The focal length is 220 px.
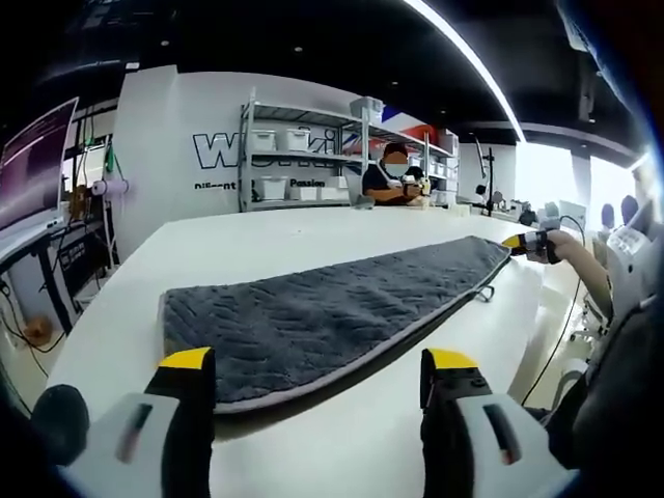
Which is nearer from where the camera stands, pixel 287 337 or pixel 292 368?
pixel 292 368

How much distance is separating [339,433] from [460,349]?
14.1cm

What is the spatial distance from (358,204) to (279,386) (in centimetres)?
126.5

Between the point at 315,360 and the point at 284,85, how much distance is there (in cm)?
333.0

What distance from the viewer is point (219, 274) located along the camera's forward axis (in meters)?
0.335

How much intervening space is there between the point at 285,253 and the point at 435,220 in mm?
821

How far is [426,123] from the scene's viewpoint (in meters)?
4.201

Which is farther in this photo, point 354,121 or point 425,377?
point 354,121

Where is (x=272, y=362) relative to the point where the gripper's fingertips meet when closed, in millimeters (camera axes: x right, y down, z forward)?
(-38, 30, 17)

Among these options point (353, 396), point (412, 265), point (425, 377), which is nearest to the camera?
point (425, 377)

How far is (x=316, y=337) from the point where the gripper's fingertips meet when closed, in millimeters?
56

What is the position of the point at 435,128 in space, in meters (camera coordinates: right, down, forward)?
(2.696, -3.088, 4.360)

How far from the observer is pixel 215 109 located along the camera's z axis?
2007mm

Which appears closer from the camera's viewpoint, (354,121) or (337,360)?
(337,360)

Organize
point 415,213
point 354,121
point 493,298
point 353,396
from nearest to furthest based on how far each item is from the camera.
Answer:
1. point 353,396
2. point 493,298
3. point 415,213
4. point 354,121

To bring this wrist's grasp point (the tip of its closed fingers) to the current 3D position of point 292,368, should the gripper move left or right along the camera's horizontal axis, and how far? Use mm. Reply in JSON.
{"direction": "left", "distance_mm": 23}

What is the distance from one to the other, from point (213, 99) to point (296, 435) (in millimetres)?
3056

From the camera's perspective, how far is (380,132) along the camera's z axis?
290.8 cm

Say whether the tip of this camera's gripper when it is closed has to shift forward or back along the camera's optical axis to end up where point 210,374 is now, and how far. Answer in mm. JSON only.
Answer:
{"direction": "back", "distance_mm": 40}

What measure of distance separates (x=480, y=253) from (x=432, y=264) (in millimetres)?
171

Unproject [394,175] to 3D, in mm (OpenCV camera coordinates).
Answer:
(559, -629, 1688)

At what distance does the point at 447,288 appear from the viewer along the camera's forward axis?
0.862 feet

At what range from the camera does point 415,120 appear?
3.951 meters

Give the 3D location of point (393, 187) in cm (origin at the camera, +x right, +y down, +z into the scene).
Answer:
(52.9, -51.4, 164.6)

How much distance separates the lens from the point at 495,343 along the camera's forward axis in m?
0.166

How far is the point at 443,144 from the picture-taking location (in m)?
4.302

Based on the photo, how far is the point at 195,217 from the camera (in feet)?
7.447
